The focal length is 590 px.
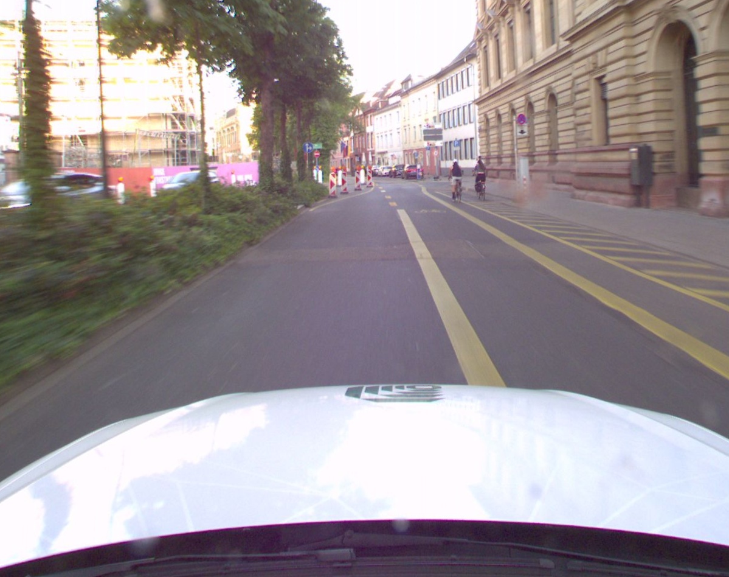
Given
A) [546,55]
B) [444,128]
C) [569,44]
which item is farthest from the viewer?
[444,128]

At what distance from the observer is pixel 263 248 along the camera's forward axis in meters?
11.2

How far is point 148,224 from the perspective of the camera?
28.4 ft

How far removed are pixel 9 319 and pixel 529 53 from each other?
28.5 metres

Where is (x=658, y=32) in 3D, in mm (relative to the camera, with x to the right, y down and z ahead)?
(7637, -6461, 14002)

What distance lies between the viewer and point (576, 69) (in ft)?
62.7

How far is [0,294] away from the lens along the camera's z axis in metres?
4.72

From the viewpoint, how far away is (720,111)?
39.4 feet

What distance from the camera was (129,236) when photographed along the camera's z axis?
269 inches

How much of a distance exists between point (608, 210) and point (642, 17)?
5273 mm

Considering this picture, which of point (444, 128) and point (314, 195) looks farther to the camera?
point (444, 128)

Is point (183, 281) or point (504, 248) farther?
point (504, 248)

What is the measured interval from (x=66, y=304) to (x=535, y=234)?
358 inches

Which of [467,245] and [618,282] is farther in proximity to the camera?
[467,245]

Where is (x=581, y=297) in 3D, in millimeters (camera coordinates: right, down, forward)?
(2434, 69, 6660)

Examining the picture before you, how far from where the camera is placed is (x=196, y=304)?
6.91m

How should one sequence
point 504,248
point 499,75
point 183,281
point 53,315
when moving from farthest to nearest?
point 499,75, point 504,248, point 183,281, point 53,315

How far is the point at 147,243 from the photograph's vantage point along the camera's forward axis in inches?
311

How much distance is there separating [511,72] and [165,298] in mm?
28575

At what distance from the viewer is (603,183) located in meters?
17.7

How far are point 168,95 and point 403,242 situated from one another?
6006 cm

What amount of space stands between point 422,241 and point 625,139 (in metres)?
8.62

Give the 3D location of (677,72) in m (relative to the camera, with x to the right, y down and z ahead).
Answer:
(8.26, -5.54, 14.38)
